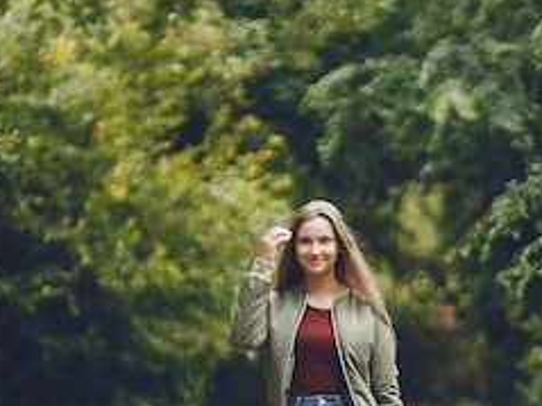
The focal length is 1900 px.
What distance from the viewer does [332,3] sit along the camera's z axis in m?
18.5

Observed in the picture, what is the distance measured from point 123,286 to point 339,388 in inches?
526

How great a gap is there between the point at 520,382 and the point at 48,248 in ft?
33.6

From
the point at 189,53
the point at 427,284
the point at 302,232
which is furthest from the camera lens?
the point at 427,284

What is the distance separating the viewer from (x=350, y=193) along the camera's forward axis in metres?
26.8

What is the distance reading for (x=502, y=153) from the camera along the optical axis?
21235mm

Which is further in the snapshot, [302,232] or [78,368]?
[78,368]

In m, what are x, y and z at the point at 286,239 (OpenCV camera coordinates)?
(0.07, 0.15, 7.95)

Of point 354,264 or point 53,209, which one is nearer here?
point 354,264

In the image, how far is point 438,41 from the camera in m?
19.7

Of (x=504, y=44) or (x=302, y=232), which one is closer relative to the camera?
(x=302, y=232)

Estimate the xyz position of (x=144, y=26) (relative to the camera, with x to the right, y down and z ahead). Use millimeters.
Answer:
(-1181, -1643, 17821)

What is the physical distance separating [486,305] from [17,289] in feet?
31.2

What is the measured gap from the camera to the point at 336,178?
27911mm

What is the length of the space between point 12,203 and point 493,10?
546 cm

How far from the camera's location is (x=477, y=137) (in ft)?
66.3

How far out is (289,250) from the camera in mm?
8188

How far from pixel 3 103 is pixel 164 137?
5658 millimetres

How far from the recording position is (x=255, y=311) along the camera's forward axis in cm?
790

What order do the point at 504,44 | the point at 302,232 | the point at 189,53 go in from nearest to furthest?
the point at 302,232
the point at 504,44
the point at 189,53

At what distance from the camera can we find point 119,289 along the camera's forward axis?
21080 mm

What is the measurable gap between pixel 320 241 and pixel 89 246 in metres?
13.0

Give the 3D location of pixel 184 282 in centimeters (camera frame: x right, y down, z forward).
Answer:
(-98, 90, 2164)
